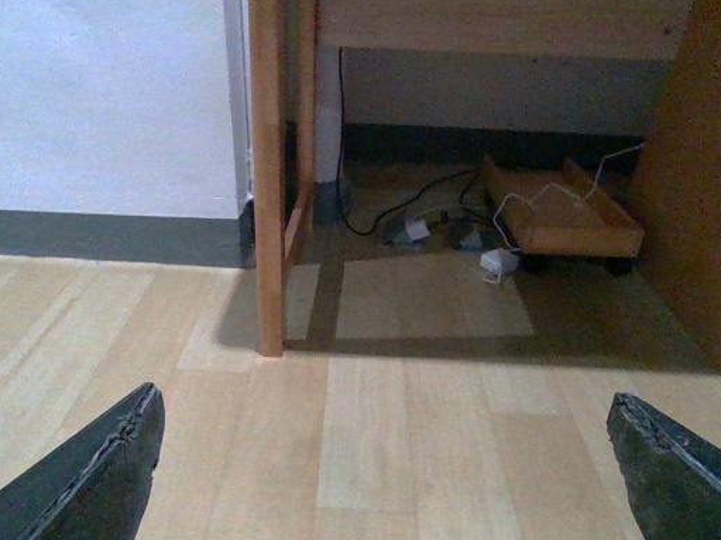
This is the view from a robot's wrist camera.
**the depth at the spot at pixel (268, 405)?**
about 81.9cm

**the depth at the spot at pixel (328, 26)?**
about 112.9cm

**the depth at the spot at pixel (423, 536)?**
about 64.1cm

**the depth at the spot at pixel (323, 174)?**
about 132.3cm

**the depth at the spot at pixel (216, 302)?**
about 105.5cm

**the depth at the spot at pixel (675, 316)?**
about 111.3cm

